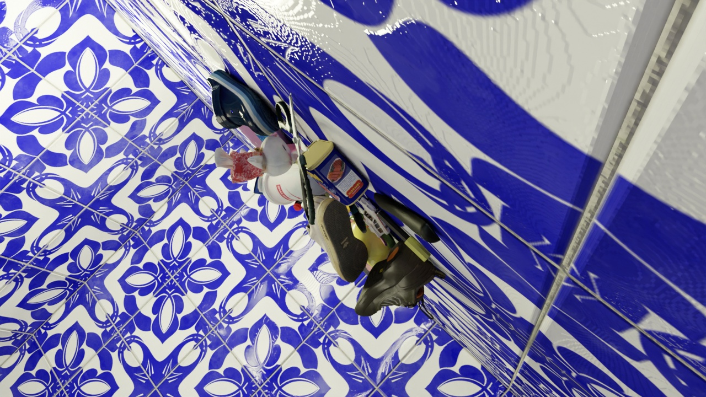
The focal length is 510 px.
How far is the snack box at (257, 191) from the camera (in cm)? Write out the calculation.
Edges: (253, 188), (324, 189)
Real span across the view ≈ 17.7 cm
Span in the image = √((324 − 253)² + (189 − 188)²) = 71 px
Distance from the camera = focal length × real span / span in the image = 510 × 17.7 / 71 = 127.1 cm
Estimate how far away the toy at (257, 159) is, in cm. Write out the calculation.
Edges: (216, 166), (290, 148)
Real span across the view ≈ 14.8 cm
Span in the image = √((290 − 216)² + (166 − 148)²) = 76 px
Distance from the camera = focal length × real span / span in the image = 510 × 14.8 / 76 = 99.3 cm
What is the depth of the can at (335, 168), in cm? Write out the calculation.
Edges: (309, 145), (358, 199)
Real span across the view ≈ 11.9 cm
Span in the image = √((358 − 309)² + (199 − 145)²) = 73 px
Distance from the camera = focal length × real span / span in the image = 510 × 11.9 / 73 = 83.1 cm
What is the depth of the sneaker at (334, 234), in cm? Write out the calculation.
Edges: (314, 196), (356, 278)
Real span across the view ≈ 19.2 cm
Span in the image = √((356 − 314)² + (278 − 196)²) = 92 px
Distance from the camera = focal length × real span / span in the image = 510 × 19.2 / 92 = 106.4 cm
